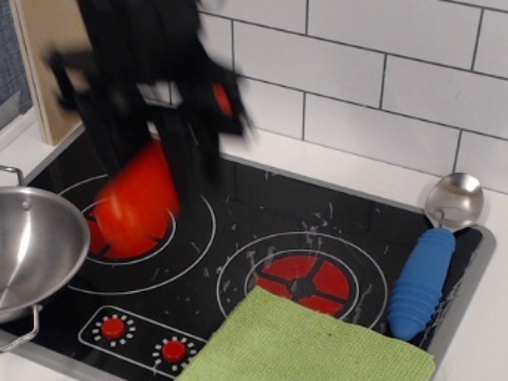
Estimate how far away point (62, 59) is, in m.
0.404
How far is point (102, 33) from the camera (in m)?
0.373
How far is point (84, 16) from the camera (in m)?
0.371
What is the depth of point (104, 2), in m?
0.360
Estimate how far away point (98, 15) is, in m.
0.367
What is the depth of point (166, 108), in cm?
39.5
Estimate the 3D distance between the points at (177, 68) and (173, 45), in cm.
1.4
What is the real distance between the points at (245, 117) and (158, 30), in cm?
5.1
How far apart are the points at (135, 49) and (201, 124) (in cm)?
4.3
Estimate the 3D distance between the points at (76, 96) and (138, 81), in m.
0.049
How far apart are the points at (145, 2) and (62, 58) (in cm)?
6.0
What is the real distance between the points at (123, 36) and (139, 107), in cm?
4.0
